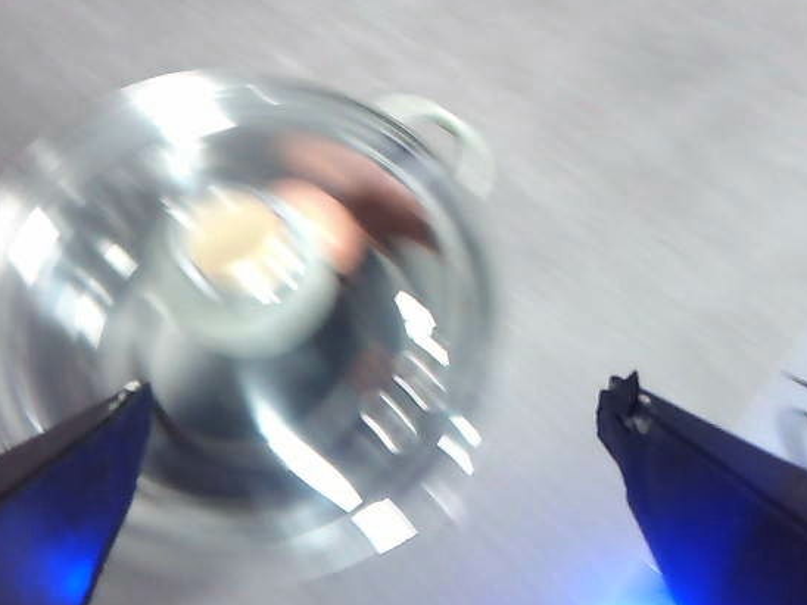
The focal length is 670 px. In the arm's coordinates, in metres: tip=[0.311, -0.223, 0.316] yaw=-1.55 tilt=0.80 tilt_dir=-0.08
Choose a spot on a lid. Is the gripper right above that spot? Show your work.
Lid: pixel (248, 245)
Where the gripper would land: (331, 523)
Gap right in the picture ≈ -0.041 m
Gap up in the picture ≈ 0.089 m
Picture right, in the arm's axes = (cos(yaw), sin(yaw)) = (cos(-1.55), sin(-1.55)) = (0.021, -1.000)
Picture up, in the arm's axes = (-sin(yaw), cos(yaw)) = (1.000, 0.021)
Move = gap right * picture right + gap up * picture up = -0.041 * (0.021, -1.000) + 0.089 * (1.000, 0.021) = (0.088, 0.043) m
Goal = tip + move = (0.311, -0.223) + (0.088, 0.043) = (0.399, -0.180) m
Length of the move = sqrt(0.088^2 + 0.043^2) = 0.098 m
Lined up (within 0.02 m)? 0.098 >= 0.02, so no
